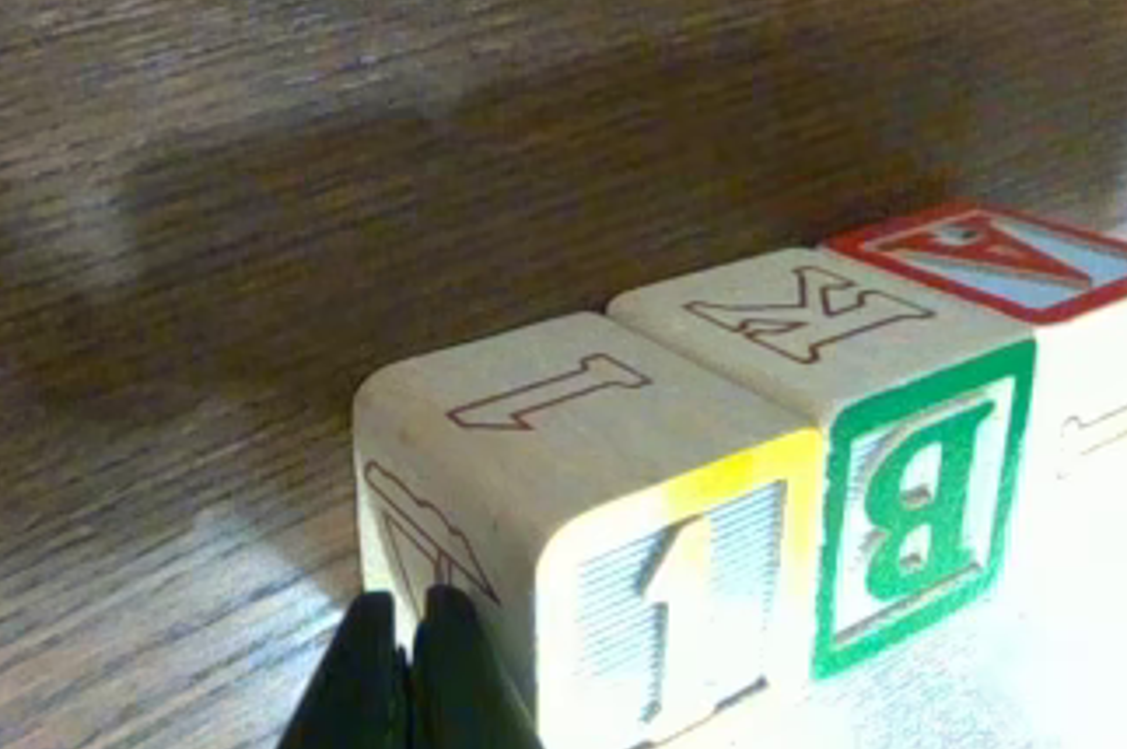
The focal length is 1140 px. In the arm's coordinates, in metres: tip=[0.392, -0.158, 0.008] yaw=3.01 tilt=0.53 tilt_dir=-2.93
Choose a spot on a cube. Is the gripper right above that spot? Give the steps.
Cube: at (582, 484)
Going straight down, the gripper lands at: (317, 541)
Gap right in the image ≈ 0.011 m
Gap up in the image ≈ 0.016 m
Image right, in the arm's axes = (cos(yaw), sin(yaw)) = (cos(3.01), sin(3.01)) = (-0.991, 0.131)
Image up, in the arm's axes = (-sin(yaw), cos(yaw)) = (-0.131, -0.991)
Move = gap right · image right + gap up · image up = 0.011 · (-0.991, 0.131) + 0.016 · (-0.131, -0.991) = (-0.013, -0.014) m
New position = tip + move = (0.392, -0.158) + (-0.013, -0.014) = (0.379, -0.172) m
Length of the move = √((-0.013)² + (-0.014)²) = 0.019 m
Lined up (within 0.02 m)? 0.019 < 0.02, so yes
